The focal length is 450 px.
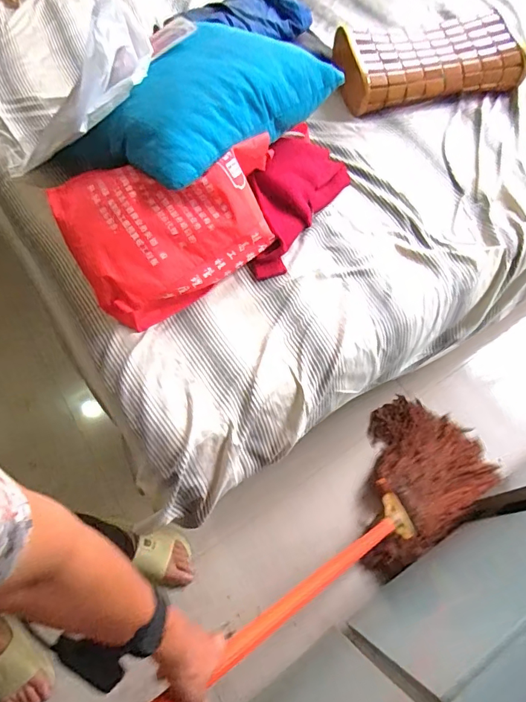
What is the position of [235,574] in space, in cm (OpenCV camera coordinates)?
(-6.4, 52.6, 105.0)

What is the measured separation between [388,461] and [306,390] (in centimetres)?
53.3

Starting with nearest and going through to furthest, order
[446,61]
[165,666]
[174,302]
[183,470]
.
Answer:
[165,666], [183,470], [174,302], [446,61]

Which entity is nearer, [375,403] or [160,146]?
[160,146]

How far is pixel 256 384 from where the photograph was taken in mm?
696

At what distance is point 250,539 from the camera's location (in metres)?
1.09

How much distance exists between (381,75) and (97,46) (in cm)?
56.3

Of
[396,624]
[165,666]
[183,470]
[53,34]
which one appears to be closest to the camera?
[165,666]

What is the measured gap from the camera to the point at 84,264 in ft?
2.35

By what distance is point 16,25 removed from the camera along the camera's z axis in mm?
1118

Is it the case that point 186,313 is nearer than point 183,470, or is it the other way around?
point 183,470

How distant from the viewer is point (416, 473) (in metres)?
1.10

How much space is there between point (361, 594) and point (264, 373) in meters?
0.64

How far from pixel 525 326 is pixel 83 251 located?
2036 mm

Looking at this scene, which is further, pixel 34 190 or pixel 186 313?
pixel 34 190

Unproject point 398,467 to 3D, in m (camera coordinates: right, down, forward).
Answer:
(0.338, 0.291, 1.109)

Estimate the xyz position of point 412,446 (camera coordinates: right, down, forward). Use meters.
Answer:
(0.383, 0.244, 1.136)

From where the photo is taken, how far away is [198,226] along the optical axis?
721 mm

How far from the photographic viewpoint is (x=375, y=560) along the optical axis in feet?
3.42

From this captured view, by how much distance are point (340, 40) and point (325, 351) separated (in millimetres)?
732

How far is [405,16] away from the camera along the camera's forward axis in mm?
999

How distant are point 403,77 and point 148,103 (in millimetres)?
549

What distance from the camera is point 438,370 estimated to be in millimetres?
1227
